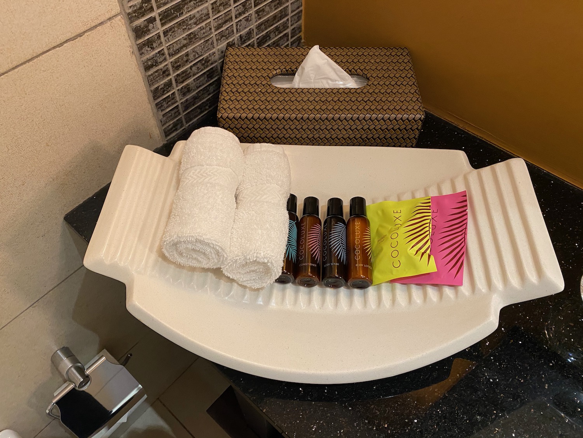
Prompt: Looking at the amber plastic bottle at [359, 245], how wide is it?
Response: About 2.4 centimetres

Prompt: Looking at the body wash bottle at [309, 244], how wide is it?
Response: About 2.5 centimetres

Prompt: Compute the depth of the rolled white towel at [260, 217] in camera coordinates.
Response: About 56.4 centimetres

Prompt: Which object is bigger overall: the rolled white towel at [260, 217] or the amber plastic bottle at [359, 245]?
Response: The rolled white towel

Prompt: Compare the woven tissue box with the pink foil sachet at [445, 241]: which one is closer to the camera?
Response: The pink foil sachet

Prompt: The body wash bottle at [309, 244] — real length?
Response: About 9.7 centimetres

